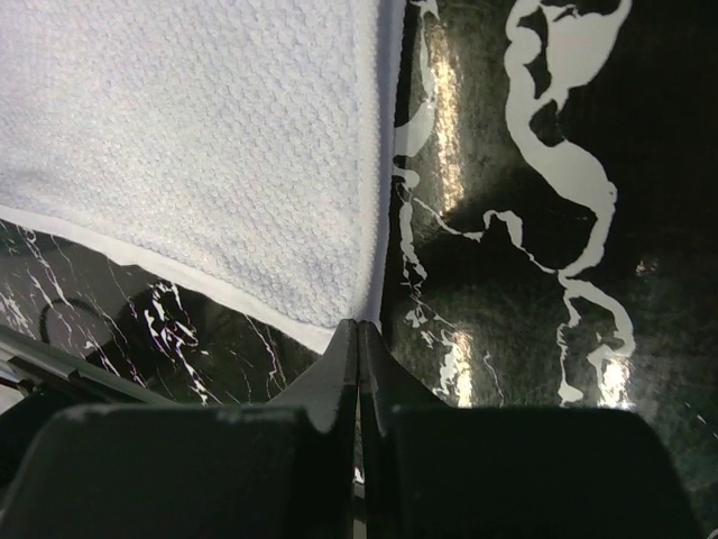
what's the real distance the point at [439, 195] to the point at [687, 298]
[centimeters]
6.6 centimeters.
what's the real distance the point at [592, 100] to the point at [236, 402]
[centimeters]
23.9 centimeters.
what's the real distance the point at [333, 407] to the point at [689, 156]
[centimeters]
8.8 centimeters.
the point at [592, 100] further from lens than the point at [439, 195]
No.
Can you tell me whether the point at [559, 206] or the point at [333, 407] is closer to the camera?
The point at [333, 407].
